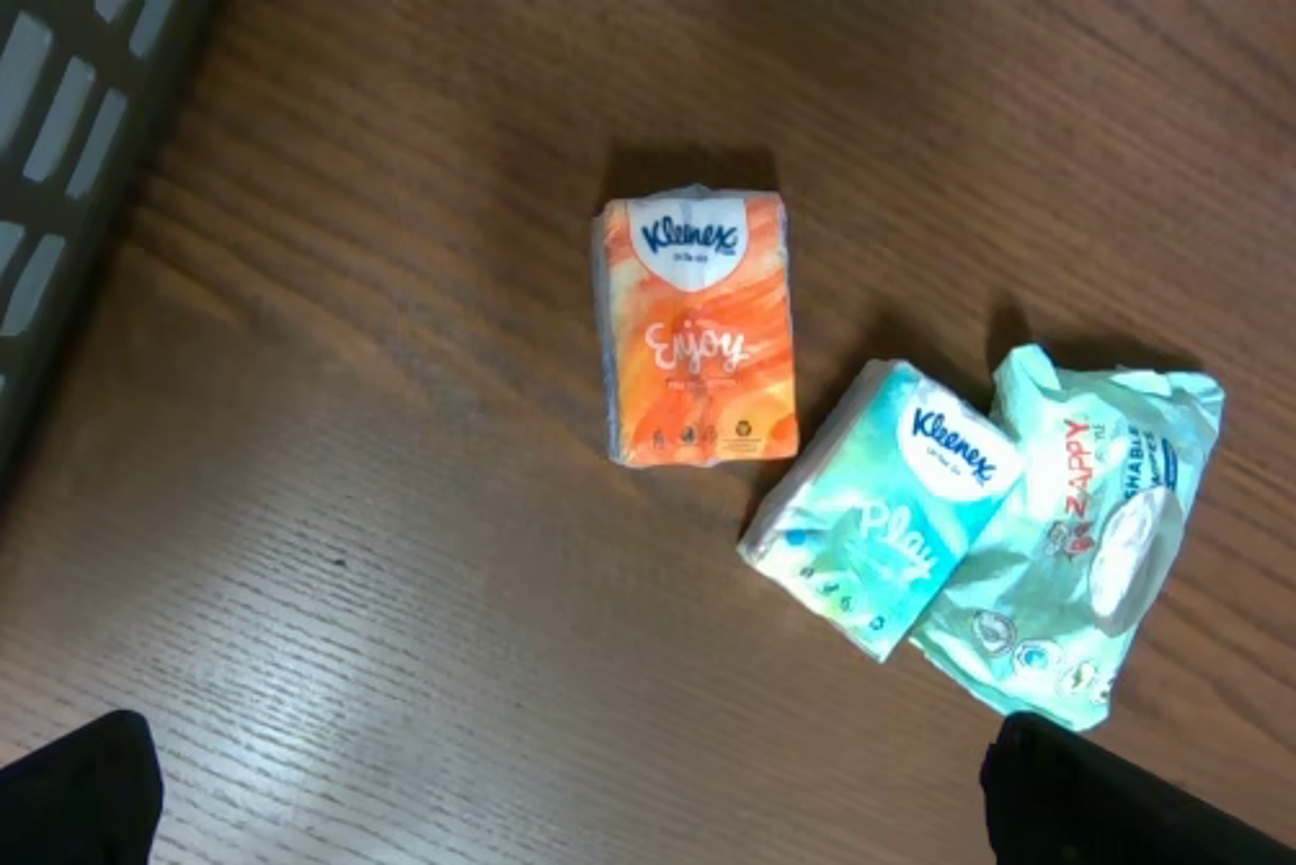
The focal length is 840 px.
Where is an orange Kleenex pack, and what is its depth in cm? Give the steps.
Position in the image: (693, 244)
Opposite edges: (687, 190), (701, 463)
Size in the image = √((701 - 687)² + (463 - 190)²) = 273 px
Real size ≈ 7.5 cm
Distance = focal length · real size / size in the image = 840 · 7.5 / 273 = 23.1 cm
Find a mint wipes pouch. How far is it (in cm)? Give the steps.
Position in the image: (1031, 620)
Opposite edges: (1008, 711), (1119, 369)
Size in the image = √((1119 - 1008)² + (711 - 369)²) = 360 px
Real size ≈ 10.9 cm
Distance = focal length · real size / size in the image = 840 · 10.9 / 360 = 25.4 cm
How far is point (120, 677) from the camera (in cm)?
25.6
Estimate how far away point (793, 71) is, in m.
0.255
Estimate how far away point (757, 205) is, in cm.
23.3
